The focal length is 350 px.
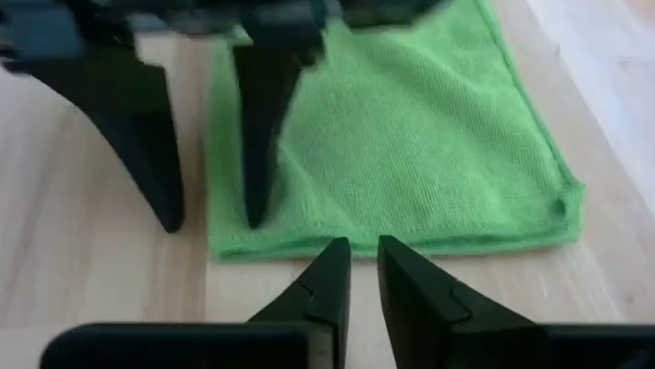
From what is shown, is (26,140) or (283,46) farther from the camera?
(26,140)

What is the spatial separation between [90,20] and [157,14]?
0.068ft

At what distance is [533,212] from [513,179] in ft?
0.07

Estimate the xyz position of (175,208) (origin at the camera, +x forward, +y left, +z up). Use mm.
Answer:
(146, 63, -10)

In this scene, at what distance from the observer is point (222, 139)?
6.98 inches

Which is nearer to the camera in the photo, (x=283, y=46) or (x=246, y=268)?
(x=283, y=46)

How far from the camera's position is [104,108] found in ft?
0.41

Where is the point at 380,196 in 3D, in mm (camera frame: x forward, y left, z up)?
(174, -26, -6)

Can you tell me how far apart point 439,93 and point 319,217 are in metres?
0.11

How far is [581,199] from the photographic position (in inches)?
7.33

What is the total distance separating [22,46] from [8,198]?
76 mm

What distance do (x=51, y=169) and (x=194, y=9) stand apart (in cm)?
10.4

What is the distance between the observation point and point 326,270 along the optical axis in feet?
0.26

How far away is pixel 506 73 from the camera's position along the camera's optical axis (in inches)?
9.02

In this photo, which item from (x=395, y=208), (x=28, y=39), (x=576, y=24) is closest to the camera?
(x=28, y=39)

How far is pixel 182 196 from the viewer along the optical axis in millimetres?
150

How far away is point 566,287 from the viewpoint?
0.16 m

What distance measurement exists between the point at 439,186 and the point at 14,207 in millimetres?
193

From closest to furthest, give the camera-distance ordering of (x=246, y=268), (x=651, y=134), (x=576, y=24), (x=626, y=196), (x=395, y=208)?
(x=246, y=268) → (x=395, y=208) → (x=626, y=196) → (x=651, y=134) → (x=576, y=24)

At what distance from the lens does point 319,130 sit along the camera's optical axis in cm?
18.7

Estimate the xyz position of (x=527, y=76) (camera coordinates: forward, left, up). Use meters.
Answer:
(0.234, -0.133, 0.072)

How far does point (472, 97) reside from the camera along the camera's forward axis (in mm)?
207
